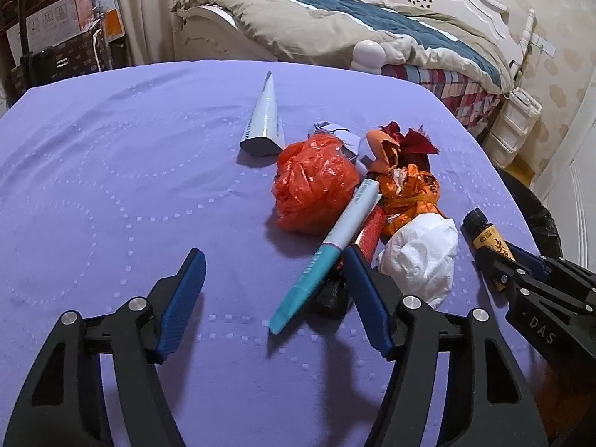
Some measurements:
**Which of the red plastic bag at pixel (315,182) and the white tube at pixel (264,133) is at the front, depth-wise? Tell me briefly.**
the red plastic bag

**Looking at the picture, what's the actual width of the red plastic bag at pixel (315,182) in mm? Tell me briefly.**
Somewhere near 44 mm.

**Next, the distance between the red plastic bag at pixel (315,182) and the white tube at pixel (264,133). I need it in mm. Tell me briefly.**
approx 72 mm

